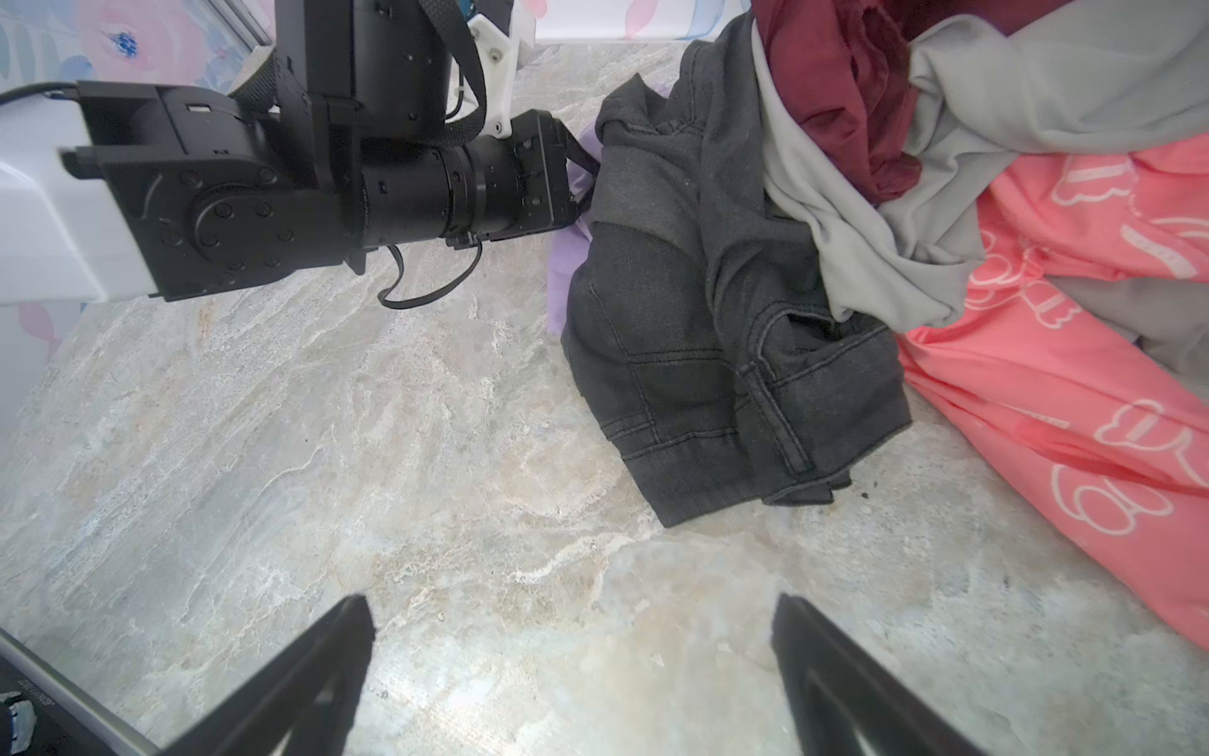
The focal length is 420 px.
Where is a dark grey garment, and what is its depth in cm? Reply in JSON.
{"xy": [740, 395], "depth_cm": 24.2}
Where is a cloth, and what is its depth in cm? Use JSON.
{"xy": [1077, 58], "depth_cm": 17.7}
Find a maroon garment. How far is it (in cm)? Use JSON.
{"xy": [837, 53], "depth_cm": 22.3}
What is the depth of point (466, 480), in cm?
33.5
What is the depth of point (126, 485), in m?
0.410
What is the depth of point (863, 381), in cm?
21.4
